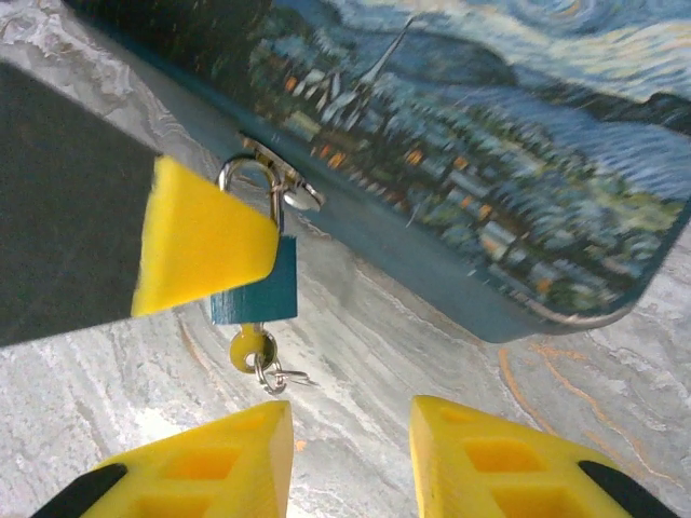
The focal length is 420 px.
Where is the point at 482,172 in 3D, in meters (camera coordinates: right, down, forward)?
(0.030, -0.019, 0.095)

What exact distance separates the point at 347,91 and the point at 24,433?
0.677 feet

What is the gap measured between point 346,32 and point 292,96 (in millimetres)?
22

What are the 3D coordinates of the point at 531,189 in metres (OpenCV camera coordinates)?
(0.040, -0.015, 0.092)

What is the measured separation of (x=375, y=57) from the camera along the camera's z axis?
105 mm

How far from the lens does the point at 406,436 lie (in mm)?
160

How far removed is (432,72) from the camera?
0.102 meters

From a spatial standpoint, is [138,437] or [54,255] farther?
[138,437]

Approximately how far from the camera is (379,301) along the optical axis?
0.172 meters

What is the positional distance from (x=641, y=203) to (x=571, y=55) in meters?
0.038

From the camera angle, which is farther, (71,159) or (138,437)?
(138,437)

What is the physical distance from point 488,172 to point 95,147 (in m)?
0.082

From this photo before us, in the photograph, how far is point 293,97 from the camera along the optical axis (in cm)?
10.6

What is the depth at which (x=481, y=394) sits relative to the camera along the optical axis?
0.520ft

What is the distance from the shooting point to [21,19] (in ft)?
0.774

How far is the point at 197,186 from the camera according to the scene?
92 mm

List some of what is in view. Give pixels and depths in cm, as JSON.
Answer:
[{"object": "yellow-headed key", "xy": [248, 345], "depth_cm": 10.8}, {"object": "blue swirl-painted box", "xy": [486, 162], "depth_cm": 9.5}, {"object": "small teal padlock", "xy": [259, 297], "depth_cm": 11.7}]

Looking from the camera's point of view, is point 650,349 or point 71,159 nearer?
point 71,159
